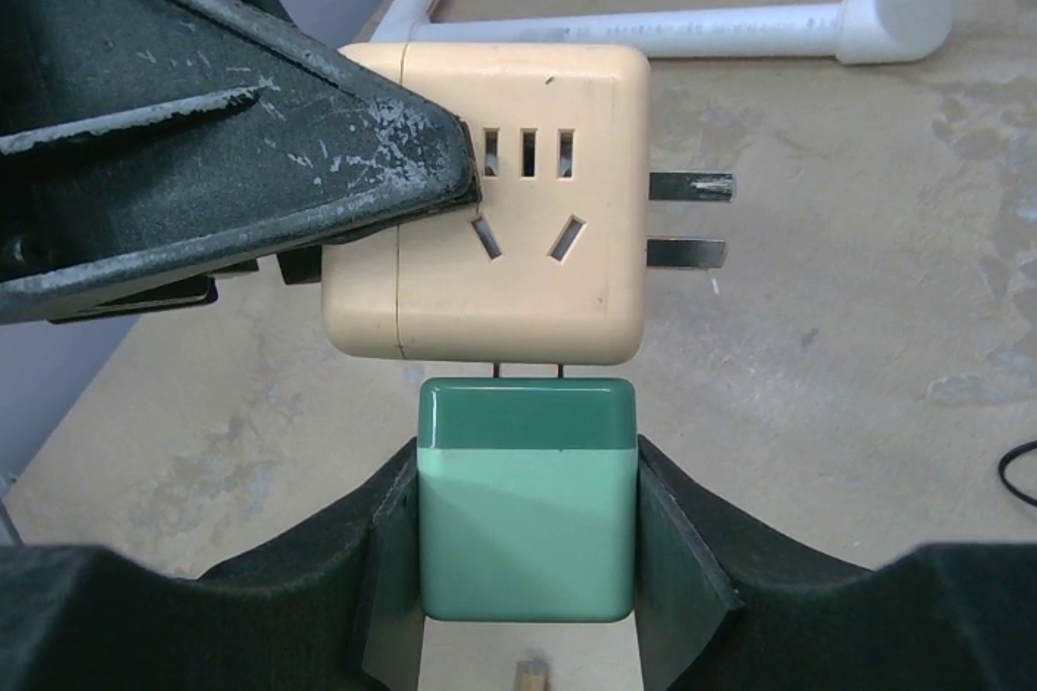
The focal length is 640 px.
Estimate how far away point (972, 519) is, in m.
0.24
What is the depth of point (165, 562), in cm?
39.9
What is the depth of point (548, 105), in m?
0.12
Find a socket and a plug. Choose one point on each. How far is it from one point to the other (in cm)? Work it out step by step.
Socket: pixel (485, 205), depth ≈ 11.5 cm
Plug: pixel (528, 514), depth ≈ 11.9 cm
Gap in the image plane ≈ 5.7 cm
Depth gap = 11.9 − 11.5 = 0.4 cm
Total distance = √(gap in the image plane² + depth gap²) = √(5.7² + 0.4²) = 5.7 cm
